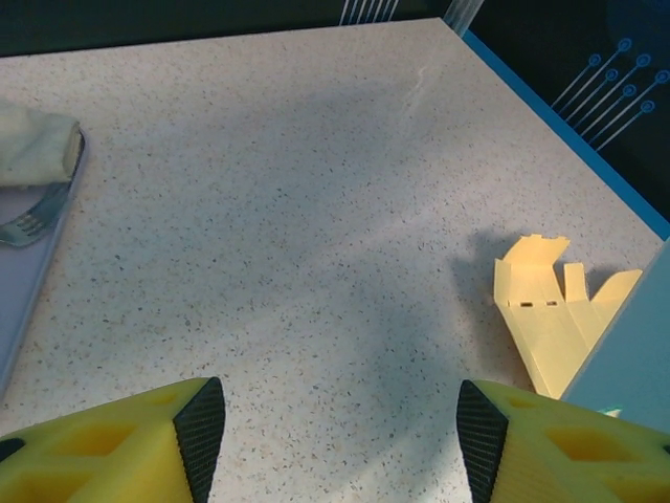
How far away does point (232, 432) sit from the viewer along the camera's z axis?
0.303 m

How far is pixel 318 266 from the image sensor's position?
40.1 centimetres

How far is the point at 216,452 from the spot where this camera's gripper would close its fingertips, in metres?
0.030

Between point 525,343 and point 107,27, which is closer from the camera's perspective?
point 525,343

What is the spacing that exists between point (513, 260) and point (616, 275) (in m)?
0.151

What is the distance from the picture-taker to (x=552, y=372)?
15.63 inches

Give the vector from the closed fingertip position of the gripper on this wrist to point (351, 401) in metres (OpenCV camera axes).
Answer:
(0.012, 0.092, 0.249)

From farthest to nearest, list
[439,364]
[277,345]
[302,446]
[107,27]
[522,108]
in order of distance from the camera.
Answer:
1. [522,108]
2. [107,27]
3. [439,364]
4. [277,345]
5. [302,446]

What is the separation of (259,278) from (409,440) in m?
0.191

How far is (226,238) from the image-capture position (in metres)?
0.386

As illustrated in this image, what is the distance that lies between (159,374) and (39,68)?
355 millimetres

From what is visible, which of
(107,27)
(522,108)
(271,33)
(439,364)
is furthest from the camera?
(522,108)

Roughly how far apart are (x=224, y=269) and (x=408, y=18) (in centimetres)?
61.0

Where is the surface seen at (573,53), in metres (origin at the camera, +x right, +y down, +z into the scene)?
(0.396, -0.327, 0.669)

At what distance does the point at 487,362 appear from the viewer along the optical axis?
401 mm

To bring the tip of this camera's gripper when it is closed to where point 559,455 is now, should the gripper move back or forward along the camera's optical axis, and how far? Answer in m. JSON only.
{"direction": "back", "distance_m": 0.034}

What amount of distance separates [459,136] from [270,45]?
0.294 meters

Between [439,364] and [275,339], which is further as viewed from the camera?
[439,364]

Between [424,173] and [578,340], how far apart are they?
0.261m

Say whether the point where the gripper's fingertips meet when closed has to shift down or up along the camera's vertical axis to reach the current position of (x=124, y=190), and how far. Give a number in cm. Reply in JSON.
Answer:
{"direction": "up", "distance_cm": 9.1}

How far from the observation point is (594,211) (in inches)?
23.20

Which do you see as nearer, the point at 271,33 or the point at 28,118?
the point at 28,118

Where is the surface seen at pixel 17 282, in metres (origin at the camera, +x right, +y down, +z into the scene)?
(-0.242, 0.024, 0.307)

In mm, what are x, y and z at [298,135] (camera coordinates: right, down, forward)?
(-43, -138, 487)

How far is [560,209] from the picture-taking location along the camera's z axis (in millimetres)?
567

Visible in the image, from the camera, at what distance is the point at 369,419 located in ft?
1.110

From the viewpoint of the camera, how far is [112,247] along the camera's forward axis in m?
0.348
